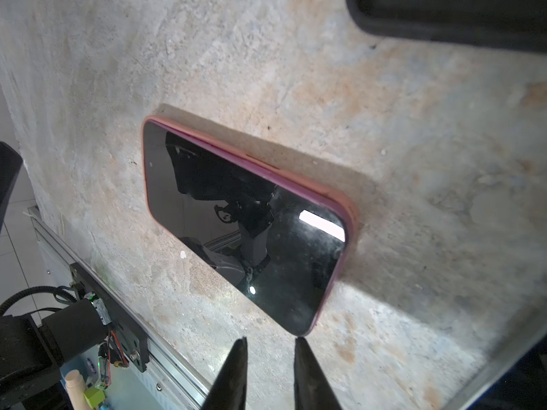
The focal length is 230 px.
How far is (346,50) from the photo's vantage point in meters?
0.09

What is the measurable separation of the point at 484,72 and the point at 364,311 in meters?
0.10

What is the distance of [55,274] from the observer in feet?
1.49

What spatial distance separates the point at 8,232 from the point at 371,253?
2.185ft

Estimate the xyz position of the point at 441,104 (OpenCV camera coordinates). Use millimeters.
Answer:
(55, -31, 80)

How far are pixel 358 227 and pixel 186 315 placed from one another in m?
0.18

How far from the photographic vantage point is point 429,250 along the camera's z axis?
9.1 centimetres

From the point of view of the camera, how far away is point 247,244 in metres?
0.13

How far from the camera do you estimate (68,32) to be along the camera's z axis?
19.8cm

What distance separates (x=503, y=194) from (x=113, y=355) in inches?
17.83

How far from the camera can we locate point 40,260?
0.49 m

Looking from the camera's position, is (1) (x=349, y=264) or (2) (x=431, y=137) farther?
(1) (x=349, y=264)

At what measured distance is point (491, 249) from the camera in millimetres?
81

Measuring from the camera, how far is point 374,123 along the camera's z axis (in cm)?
9.2

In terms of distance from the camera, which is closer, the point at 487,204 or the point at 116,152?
the point at 487,204

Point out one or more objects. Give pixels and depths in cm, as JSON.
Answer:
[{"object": "phone", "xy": [244, 228], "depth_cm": 12.8}]

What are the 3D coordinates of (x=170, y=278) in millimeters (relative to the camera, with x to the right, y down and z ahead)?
(-98, 66, 211)

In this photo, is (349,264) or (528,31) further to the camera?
(349,264)
